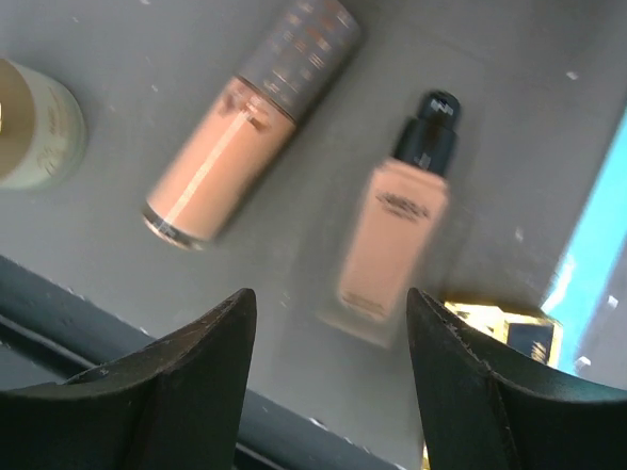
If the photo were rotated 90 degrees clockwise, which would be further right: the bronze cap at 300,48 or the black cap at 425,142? The bronze cap.
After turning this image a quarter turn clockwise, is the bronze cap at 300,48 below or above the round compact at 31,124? Below.
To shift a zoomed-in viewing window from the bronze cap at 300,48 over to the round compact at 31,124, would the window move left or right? Left.
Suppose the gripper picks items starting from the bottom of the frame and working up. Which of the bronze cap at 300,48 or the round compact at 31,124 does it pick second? The bronze cap.
